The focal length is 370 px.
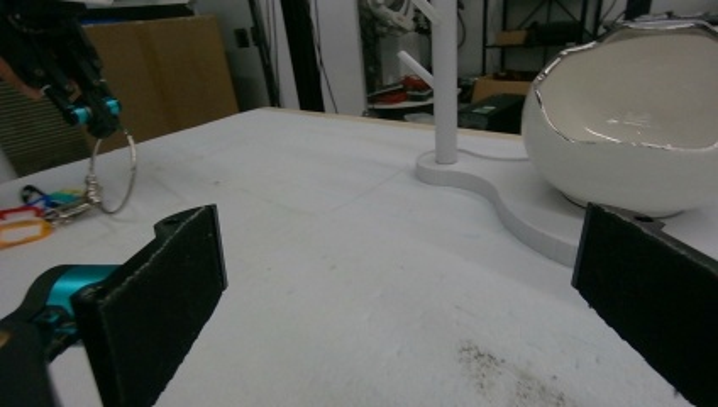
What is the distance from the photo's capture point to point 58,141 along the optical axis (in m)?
2.476

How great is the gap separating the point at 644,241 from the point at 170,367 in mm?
96

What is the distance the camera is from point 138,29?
1.693 metres

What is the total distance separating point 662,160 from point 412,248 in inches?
5.67

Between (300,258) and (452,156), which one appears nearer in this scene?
(300,258)

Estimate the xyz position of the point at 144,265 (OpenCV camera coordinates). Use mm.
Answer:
(-36, 10, 61)

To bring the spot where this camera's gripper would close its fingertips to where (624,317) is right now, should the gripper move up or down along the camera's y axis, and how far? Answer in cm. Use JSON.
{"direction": "down", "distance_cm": 1.9}

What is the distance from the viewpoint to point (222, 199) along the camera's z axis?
364 mm

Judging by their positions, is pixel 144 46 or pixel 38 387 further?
pixel 144 46

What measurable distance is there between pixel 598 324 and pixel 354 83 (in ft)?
8.932

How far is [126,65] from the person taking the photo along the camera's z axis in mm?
1699

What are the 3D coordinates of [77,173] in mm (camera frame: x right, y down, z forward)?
(-389, -40, 505)

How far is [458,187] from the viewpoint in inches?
12.72

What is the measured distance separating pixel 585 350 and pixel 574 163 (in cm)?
10.6

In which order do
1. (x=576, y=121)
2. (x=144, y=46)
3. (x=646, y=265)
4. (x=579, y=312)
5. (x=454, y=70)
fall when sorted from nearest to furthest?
(x=646, y=265) < (x=579, y=312) < (x=576, y=121) < (x=454, y=70) < (x=144, y=46)

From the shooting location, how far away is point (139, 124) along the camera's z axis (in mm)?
1804

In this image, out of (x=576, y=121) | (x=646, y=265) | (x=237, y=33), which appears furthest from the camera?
(x=237, y=33)

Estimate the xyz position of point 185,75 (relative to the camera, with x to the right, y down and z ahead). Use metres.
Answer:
(-0.891, -0.656, 1.886)

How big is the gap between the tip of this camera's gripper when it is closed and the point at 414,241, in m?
0.150

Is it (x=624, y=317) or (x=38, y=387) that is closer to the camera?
(x=38, y=387)

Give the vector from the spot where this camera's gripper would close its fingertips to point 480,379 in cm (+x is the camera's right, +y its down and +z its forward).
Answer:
(4.3, 6.9, 4.5)

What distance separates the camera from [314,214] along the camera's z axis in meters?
0.313

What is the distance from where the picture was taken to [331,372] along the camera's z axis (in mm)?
171

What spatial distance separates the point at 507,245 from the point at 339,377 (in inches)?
5.44

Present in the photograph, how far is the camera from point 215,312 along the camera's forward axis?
217mm

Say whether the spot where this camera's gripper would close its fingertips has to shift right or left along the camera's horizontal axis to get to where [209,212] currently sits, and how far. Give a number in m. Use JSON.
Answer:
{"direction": "left", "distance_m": 0.043}

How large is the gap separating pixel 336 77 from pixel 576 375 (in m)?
2.625
